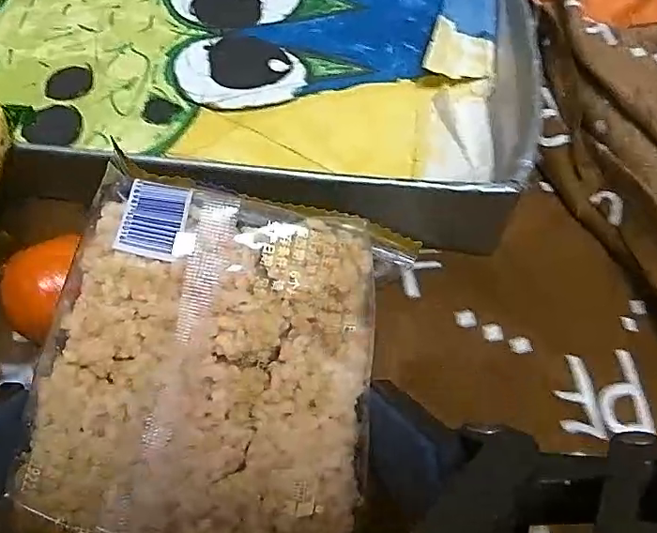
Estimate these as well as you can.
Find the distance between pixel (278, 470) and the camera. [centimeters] 12.5 centimeters
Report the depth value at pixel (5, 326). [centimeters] 18.6 centimeters
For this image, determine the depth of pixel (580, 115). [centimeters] 23.4 centimeters
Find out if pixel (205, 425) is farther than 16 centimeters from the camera no
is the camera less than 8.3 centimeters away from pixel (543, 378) no
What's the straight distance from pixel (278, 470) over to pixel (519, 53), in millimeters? 172 millimeters
